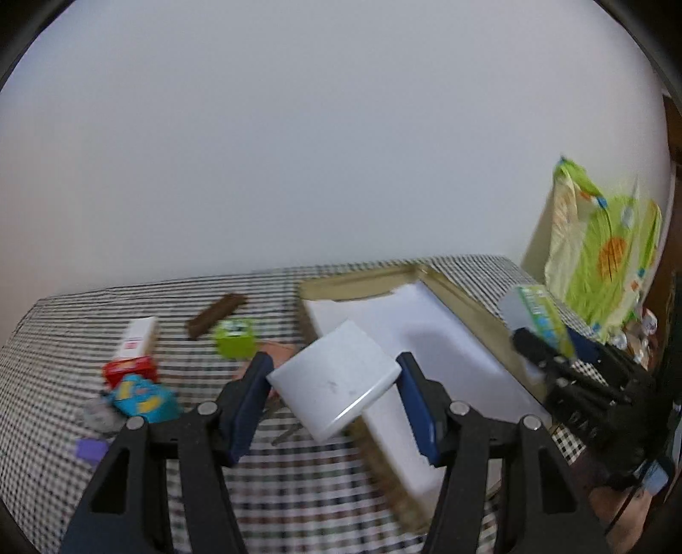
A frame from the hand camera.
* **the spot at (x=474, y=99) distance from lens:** 308mm
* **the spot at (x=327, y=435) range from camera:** 89mm
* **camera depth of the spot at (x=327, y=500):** 139mm
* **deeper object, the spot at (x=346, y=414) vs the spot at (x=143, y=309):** the spot at (x=143, y=309)
